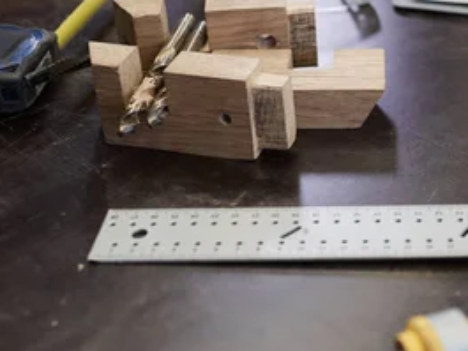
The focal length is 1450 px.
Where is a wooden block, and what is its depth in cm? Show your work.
Position in the image: (189, 103)
Edge pixels: (96, 82), (253, 119)
Apparent size = sqrt((253 - 96)^2 + (119 - 82)^2) = 161 px
Actual size: about 7.9 cm
Distance from the camera = focal length * actual size / apparent size = 1450 * 7.9 / 161 = 71.1 cm
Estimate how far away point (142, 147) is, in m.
0.735
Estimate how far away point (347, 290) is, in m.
0.654
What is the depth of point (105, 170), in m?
0.721
